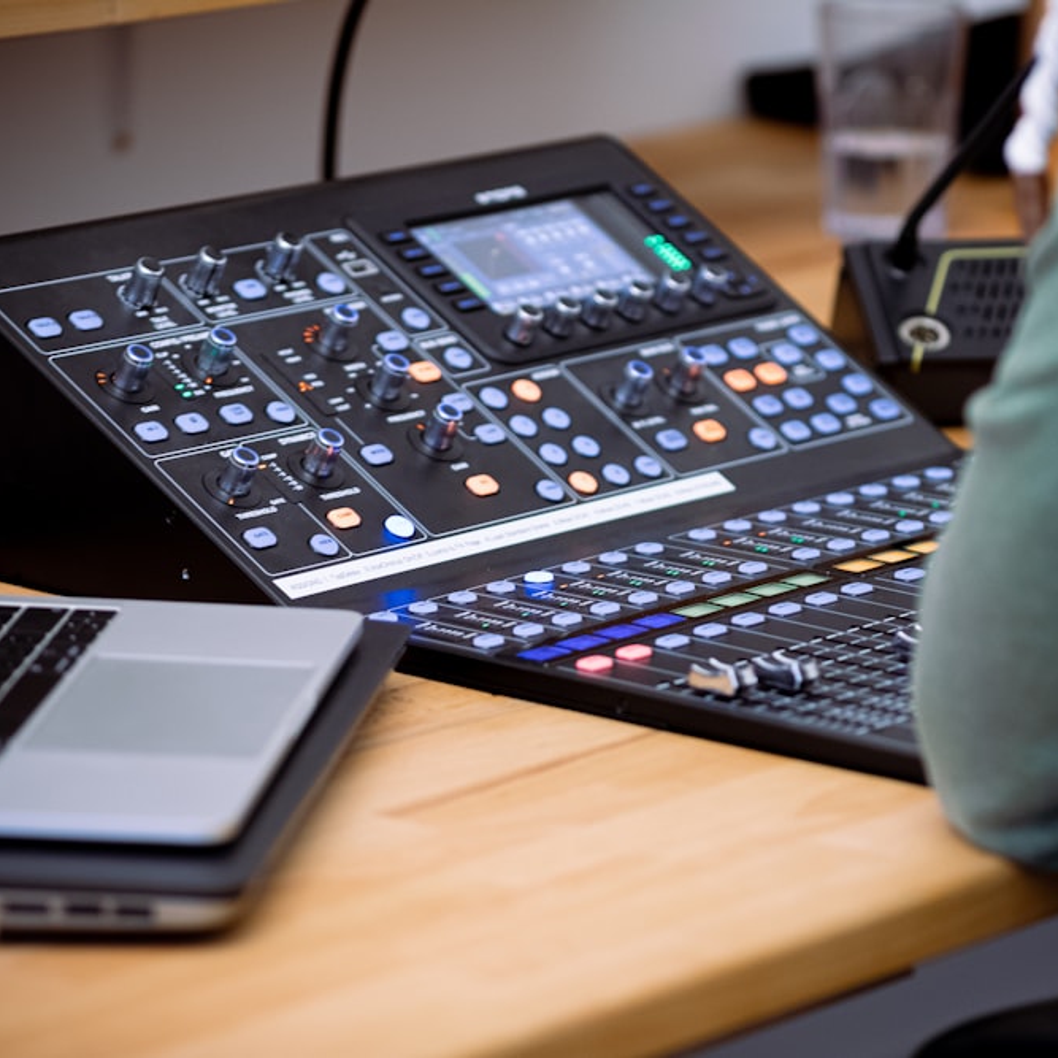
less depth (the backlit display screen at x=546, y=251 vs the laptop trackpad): laptop trackpad
